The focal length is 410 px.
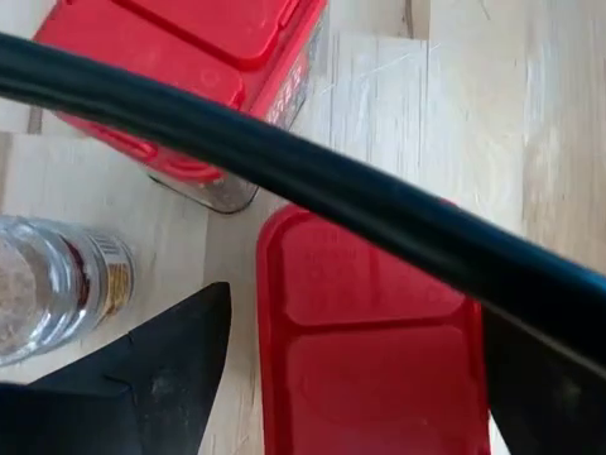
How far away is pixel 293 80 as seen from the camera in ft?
0.35

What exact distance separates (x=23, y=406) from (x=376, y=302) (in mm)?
60

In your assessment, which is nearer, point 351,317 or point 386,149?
point 351,317

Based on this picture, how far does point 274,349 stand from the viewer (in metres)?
0.08

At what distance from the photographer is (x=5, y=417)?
0.04 metres

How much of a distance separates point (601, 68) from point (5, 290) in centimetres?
23.9

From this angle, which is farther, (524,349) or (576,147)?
(576,147)

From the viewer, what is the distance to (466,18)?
178mm

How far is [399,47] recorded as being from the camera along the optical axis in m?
0.17

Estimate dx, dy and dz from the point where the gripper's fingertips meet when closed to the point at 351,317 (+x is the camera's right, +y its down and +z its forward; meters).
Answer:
(-0.002, -0.001, -0.027)

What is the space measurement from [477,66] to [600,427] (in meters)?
0.16

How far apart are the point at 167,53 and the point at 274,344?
63 millimetres

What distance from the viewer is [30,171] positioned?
157 millimetres

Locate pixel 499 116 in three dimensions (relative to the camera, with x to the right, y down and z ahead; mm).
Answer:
(85, -48, 176)

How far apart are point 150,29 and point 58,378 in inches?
2.63

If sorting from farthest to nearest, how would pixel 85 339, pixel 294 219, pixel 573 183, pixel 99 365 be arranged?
pixel 573 183, pixel 85 339, pixel 294 219, pixel 99 365

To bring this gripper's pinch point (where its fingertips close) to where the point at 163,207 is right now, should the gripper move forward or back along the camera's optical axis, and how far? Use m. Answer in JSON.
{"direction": "forward", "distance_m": 0.052}

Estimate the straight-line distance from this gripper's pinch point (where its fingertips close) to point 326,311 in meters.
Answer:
0.03

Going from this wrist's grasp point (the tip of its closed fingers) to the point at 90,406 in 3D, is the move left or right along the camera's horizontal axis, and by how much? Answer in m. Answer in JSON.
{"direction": "left", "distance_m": 0.037}

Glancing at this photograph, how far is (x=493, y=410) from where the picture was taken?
87mm

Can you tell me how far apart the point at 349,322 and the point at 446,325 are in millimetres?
20

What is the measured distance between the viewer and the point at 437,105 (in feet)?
0.57

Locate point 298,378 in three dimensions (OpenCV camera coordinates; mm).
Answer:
(-1, 30, 81)

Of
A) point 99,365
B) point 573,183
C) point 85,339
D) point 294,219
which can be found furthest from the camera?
point 573,183

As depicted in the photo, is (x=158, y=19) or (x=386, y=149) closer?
(x=158, y=19)

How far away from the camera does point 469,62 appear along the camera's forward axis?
176 millimetres

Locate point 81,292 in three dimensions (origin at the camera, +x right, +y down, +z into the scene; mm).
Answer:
(-63, 19, 116)
